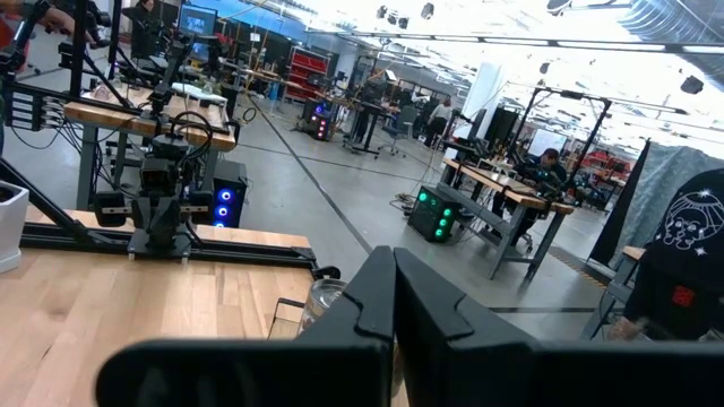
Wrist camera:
1. What is the Euclidean distance between the spot at pixel (474, 225) and the spot at pixel (29, 112)? Report lengths in m. Return JSON.
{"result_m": 3.95}
2. When you look at this picture and think about how far things are from the camera, which would you say is nearer, the spot at pixel (306, 70) or the spot at pixel (474, 225)? Return JSON.
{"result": "spot at pixel (474, 225)"}
3. Now determine: the spot at pixel (651, 95) or the spot at pixel (561, 130), which is farther from the camera? Return JSON.
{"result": "spot at pixel (651, 95)"}
4. I'm trying to tell which is farther from the camera, the spot at pixel (29, 112) or the spot at pixel (701, 166). Return JSON.
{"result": "spot at pixel (701, 166)"}
